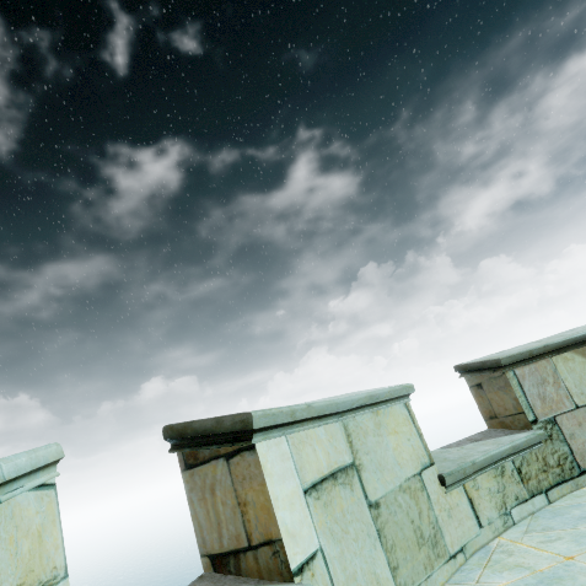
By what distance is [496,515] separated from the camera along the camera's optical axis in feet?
11.2

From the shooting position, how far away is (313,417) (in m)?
2.40

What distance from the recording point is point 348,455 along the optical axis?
8.69 ft

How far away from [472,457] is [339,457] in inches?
69.7

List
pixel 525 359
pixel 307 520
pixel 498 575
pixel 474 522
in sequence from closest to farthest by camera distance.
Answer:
pixel 307 520 → pixel 498 575 → pixel 474 522 → pixel 525 359

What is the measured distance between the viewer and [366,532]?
2370 millimetres

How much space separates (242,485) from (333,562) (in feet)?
2.13

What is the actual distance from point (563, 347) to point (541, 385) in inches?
21.5

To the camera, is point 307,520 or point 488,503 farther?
point 488,503

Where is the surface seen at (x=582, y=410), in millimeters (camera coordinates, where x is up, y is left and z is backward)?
(-1298, -3068, -4315)

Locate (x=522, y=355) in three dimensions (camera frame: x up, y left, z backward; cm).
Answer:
(-72, -246, -438)

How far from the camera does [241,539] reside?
1834mm

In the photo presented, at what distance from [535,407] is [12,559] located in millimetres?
4624

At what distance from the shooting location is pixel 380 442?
2973 millimetres

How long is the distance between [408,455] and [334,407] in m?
0.96

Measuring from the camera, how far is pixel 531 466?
12.7 feet

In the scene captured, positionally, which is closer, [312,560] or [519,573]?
[312,560]

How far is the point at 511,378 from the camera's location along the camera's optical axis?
432cm

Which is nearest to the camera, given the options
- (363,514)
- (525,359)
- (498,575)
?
(363,514)

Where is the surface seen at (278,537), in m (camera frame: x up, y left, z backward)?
(-1.16, 0.07, -1.73)

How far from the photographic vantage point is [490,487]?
355 centimetres

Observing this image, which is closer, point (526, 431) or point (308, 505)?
point (308, 505)

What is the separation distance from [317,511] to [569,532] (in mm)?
2275
